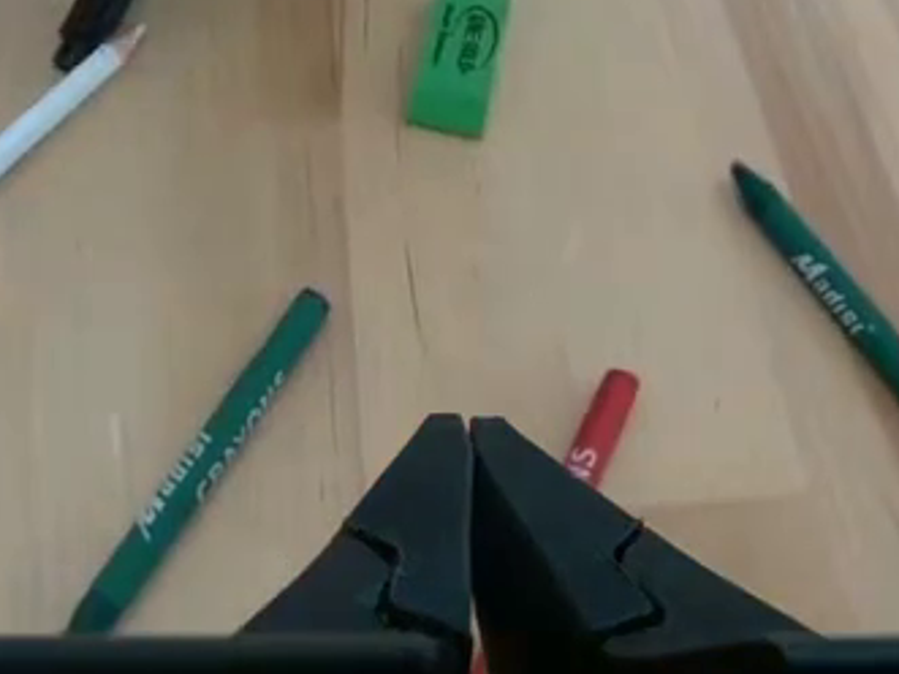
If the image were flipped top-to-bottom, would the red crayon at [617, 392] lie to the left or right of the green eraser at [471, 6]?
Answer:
Right.
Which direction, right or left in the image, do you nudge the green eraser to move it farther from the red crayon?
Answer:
Left.
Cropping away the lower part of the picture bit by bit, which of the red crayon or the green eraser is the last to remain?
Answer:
The green eraser.
